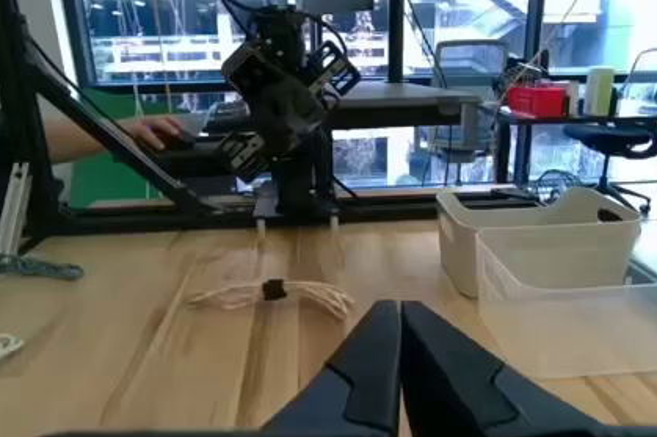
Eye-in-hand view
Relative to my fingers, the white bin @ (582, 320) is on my right.
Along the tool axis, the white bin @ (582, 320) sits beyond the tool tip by 9.4in.
